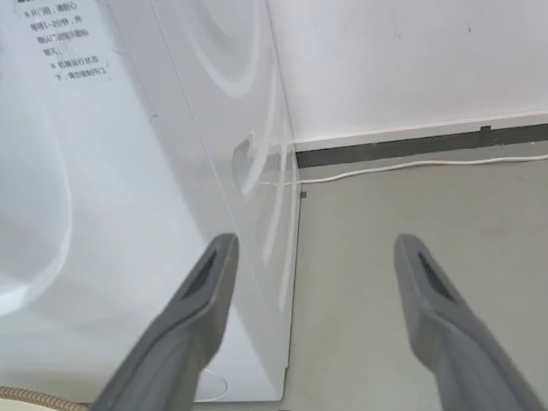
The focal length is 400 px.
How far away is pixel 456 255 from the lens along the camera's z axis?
0.624m

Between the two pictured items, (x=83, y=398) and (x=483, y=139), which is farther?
(x=483, y=139)

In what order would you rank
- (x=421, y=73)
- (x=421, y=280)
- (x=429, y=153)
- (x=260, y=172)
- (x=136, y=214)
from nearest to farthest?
(x=421, y=280) < (x=136, y=214) < (x=260, y=172) < (x=421, y=73) < (x=429, y=153)

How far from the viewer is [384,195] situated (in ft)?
2.529

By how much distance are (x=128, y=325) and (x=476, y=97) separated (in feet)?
2.336

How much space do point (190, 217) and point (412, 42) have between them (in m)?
0.589

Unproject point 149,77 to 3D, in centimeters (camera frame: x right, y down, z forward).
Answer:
(-7.1, -7.3, 23.4)

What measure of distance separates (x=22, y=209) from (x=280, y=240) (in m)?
0.329

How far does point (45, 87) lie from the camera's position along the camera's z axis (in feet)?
0.759

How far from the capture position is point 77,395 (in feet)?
1.705

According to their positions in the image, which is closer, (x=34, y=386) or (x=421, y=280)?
(x=421, y=280)

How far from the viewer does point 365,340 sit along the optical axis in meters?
0.551

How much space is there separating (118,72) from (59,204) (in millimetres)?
143

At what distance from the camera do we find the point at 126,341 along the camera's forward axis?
0.410m

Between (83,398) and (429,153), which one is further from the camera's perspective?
(429,153)

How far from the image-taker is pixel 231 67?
413 mm

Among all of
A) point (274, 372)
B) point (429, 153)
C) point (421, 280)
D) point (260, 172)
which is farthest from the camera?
point (429, 153)

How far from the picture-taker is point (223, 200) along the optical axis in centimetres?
34.3

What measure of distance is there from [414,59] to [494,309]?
45.5 cm

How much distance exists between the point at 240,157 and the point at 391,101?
0.470 m

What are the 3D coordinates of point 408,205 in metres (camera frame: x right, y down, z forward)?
(0.256, -0.001, 0.736)

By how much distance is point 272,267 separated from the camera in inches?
19.83

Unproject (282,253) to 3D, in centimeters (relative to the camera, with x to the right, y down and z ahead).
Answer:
(1.2, 7.1, 57.9)
